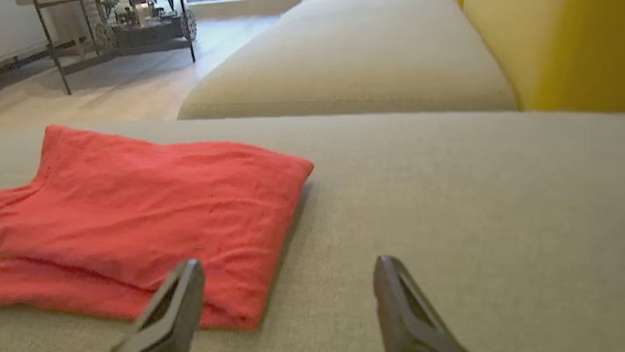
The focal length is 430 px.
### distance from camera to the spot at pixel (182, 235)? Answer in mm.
239 mm

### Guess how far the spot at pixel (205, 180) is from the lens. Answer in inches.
10.5 in

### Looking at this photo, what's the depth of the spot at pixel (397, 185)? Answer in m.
0.325 m

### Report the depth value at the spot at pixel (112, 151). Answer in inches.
12.3 in

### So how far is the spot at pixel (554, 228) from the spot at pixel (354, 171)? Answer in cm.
14.4 cm

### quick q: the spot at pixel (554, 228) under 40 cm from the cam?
yes

